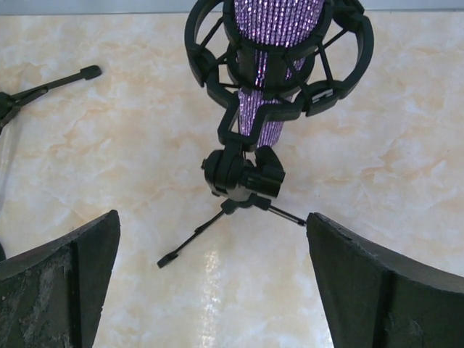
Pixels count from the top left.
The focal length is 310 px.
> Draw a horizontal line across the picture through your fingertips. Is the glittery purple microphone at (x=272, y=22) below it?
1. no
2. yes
1.
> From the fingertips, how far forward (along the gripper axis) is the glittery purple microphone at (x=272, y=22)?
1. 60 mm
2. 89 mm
1.
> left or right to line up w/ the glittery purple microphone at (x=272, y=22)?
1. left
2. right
2.
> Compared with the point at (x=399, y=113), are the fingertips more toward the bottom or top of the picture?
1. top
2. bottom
2.
